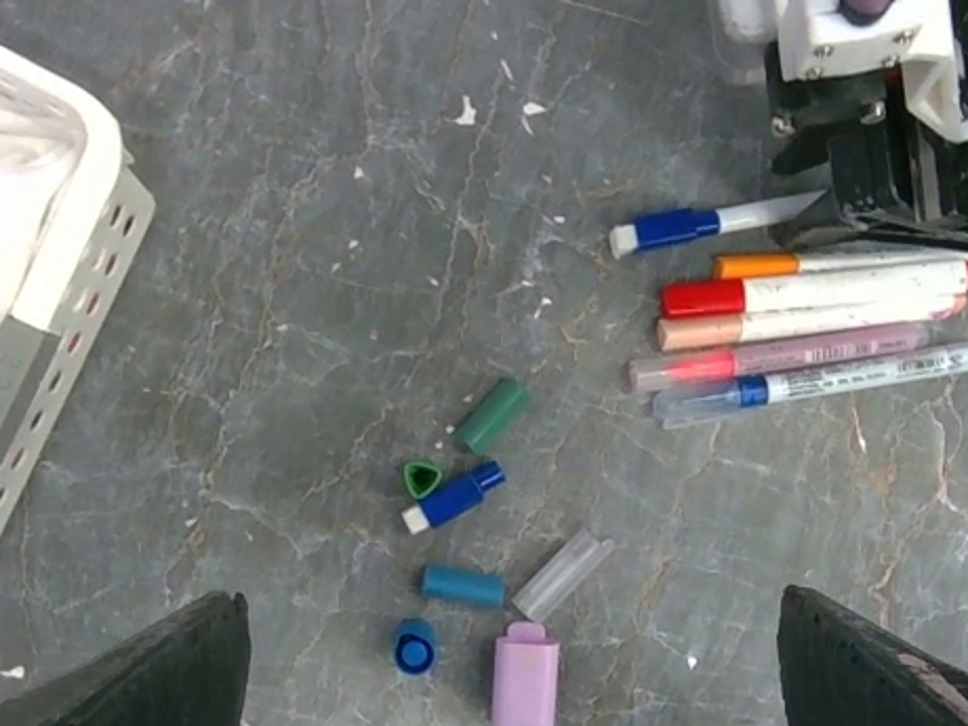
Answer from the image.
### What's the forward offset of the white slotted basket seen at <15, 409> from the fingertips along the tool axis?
about 10.2 centimeters

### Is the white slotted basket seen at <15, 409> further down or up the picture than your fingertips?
up

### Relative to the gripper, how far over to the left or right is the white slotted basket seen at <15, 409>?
left: 14.1 centimeters

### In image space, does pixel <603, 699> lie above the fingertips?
no

